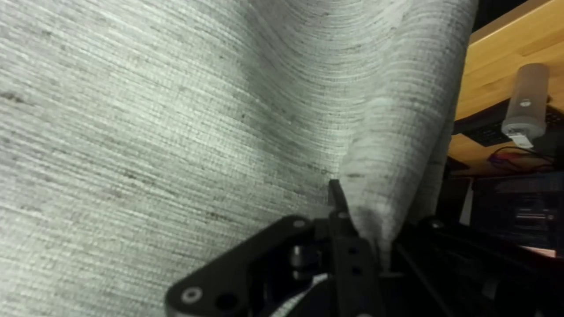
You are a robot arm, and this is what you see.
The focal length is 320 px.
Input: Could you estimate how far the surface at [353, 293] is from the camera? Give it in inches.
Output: 3.1
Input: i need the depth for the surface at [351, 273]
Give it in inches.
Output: 3.5
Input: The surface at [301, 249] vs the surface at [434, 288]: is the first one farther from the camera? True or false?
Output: true
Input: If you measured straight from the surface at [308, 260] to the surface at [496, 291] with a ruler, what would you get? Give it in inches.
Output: 2.4
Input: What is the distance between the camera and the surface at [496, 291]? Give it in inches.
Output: 4.0
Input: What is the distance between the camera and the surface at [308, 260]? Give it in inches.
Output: 4.8
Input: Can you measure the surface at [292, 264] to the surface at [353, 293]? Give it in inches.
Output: 1.8
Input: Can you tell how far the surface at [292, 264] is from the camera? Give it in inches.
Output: 4.7
